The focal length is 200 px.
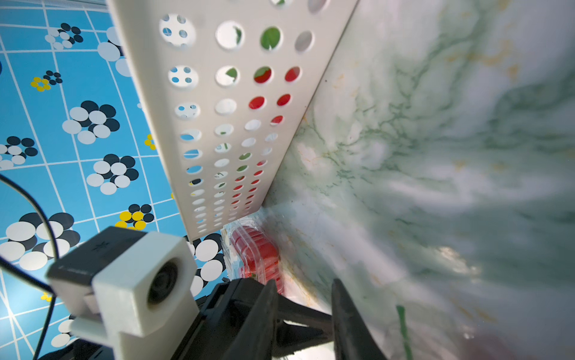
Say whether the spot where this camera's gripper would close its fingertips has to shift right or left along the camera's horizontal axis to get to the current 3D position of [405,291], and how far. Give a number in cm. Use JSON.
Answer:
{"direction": "right", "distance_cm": 5.0}

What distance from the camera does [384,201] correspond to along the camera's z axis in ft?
0.305

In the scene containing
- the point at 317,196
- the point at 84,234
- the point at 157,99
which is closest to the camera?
the point at 157,99

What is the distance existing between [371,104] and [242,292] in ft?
0.470

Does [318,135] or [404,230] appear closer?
[404,230]

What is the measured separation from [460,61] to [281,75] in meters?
0.063

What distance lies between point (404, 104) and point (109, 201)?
2.563 feet

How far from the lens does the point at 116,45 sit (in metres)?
0.574

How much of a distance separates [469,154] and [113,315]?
140 mm

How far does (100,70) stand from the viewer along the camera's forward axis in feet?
1.831

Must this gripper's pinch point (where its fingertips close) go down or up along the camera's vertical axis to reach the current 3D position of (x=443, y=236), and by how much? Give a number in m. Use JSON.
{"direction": "up", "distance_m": 0.030}

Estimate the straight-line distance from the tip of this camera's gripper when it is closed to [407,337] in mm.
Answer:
58

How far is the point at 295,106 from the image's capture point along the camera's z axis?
0.113 m

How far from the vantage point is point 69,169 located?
53.8 centimetres

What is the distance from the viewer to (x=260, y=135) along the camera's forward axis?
0.119 meters

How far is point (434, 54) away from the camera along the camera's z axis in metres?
0.066

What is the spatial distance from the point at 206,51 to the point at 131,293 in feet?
0.279

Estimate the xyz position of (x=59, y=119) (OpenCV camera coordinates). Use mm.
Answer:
(-613, -140, 522)

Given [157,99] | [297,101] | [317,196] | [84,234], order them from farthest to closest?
[84,234], [317,196], [297,101], [157,99]

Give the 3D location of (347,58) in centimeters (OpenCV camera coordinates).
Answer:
(2.4, -5.1, 9.3)

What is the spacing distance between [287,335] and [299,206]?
9.3 centimetres

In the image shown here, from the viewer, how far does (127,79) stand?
0.591 meters

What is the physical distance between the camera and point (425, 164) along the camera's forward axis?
0.248 ft

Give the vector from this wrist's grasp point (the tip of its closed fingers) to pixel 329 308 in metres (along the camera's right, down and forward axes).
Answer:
(0.025, 0.041, 0.055)

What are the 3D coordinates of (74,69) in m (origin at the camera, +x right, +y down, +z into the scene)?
(-0.585, -0.264, 0.530)

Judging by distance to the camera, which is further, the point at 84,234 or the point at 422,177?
the point at 84,234
